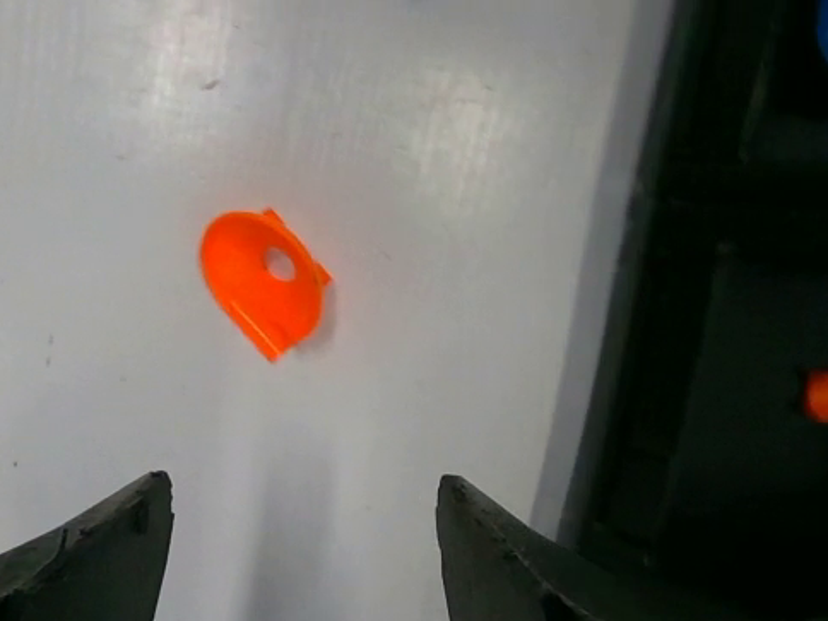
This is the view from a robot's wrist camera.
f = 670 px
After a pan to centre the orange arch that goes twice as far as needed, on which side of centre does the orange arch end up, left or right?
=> Right.
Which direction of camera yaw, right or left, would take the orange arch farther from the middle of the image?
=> Right.
